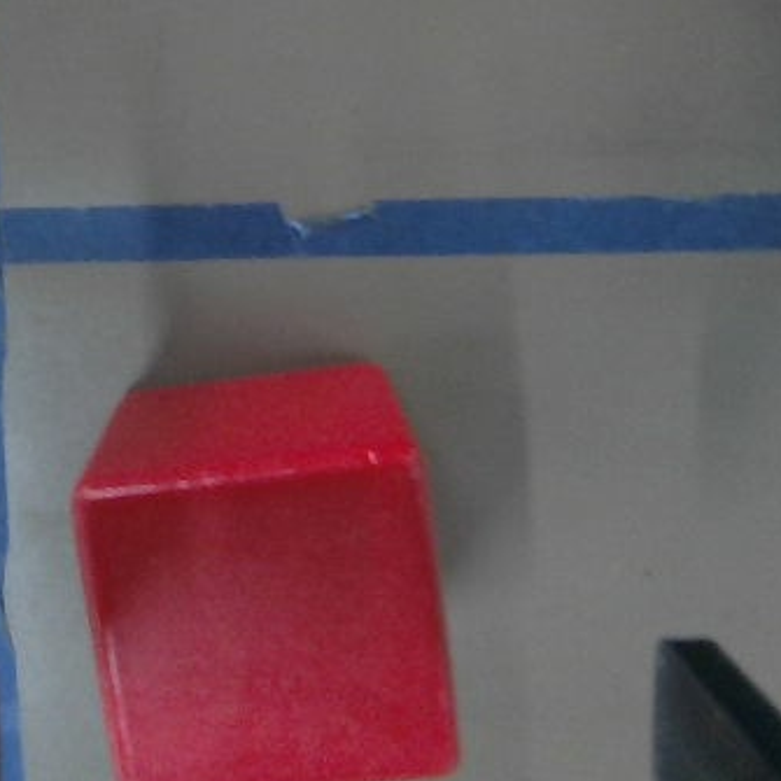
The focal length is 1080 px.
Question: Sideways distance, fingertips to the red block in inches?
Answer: 0.4 inches to the left

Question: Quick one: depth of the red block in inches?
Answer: 5.9 inches

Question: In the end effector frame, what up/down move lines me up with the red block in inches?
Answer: 0.9 inches up

